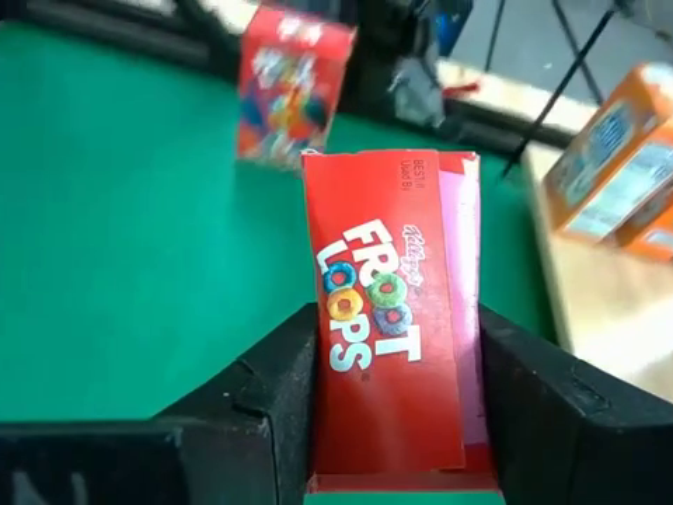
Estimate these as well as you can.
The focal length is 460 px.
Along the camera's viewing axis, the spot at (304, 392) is 3.1 inches out.
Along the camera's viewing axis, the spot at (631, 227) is 14.3 inches out.
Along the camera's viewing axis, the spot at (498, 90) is 22.5 inches out.
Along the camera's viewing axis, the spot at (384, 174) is 3.6 inches out.
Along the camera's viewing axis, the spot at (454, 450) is 3.2 inches out.
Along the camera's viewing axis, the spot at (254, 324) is 12.3 inches out.
